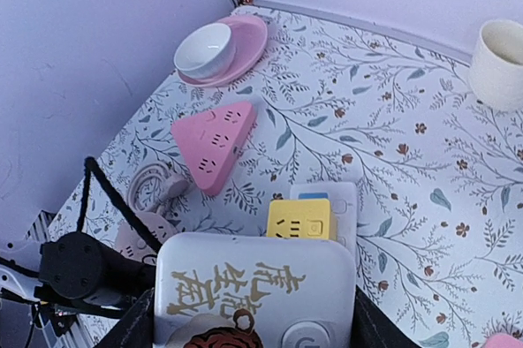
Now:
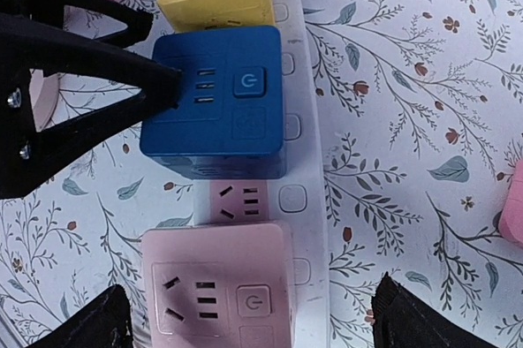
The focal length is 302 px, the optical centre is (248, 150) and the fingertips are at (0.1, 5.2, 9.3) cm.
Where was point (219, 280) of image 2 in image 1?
out of view
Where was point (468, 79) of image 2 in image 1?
[465, 275]
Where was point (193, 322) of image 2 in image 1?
out of view
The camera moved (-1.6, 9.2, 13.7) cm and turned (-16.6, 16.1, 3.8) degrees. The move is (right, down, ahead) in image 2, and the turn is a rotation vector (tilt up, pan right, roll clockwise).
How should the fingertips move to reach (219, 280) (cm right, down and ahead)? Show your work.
In image 1: out of view, so can't triangulate
Depth: about 10.7 cm
Right of the camera: about -1.1 cm
Down from the camera: about 5.0 cm
From the fingertips = (right, down, depth) - fingertips = (-1.1, 5.0, 10.7) - (0.1, 5.2, 9.3) = (-1.2, -0.2, 1.4) cm
If I closed now, would that point be between the fingertips? maybe
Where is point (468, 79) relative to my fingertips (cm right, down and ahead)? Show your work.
In image 1: (465, 275)
Lens distortion: too large to triangulate
Depth: about 18.8 cm
Right of the camera: about 17.3 cm
Down from the camera: about -5.6 cm
From the fingertips = (right, down, depth) - fingertips = (17.3, -5.6, 18.8) - (0.1, 5.2, 9.3) = (17.2, -10.8, 9.5) cm
If I closed now, would that point be between the fingertips? no
